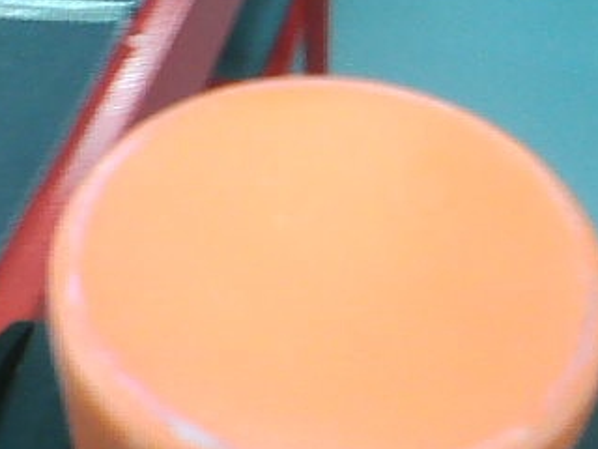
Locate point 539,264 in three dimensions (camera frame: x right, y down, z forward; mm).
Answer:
(21, 3, 84)

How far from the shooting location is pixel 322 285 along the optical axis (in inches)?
3.21

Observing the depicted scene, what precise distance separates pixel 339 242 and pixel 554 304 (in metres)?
0.02

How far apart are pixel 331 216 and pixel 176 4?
0.61 m

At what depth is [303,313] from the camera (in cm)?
7.9

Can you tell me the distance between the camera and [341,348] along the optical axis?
77 mm

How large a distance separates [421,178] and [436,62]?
1728 mm

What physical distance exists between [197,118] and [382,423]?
0.126 ft

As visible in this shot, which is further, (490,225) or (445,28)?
(445,28)

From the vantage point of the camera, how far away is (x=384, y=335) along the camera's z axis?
7.8 cm

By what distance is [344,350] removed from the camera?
7.7 cm

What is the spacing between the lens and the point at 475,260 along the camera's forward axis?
0.08m

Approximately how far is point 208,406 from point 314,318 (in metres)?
0.01

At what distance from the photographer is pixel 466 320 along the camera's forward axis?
8.0 cm

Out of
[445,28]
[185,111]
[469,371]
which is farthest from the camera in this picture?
[445,28]

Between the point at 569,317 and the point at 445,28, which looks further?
the point at 445,28

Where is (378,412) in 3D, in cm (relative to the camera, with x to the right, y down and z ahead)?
(0.6, 1.4, 7.4)

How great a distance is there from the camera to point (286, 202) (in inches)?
3.46

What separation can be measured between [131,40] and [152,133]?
566mm

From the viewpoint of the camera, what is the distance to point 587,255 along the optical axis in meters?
0.09

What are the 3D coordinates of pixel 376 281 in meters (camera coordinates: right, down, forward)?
(0.007, 0.005, 0.082)

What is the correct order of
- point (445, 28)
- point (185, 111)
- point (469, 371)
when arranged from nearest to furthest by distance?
point (469, 371) → point (185, 111) → point (445, 28)
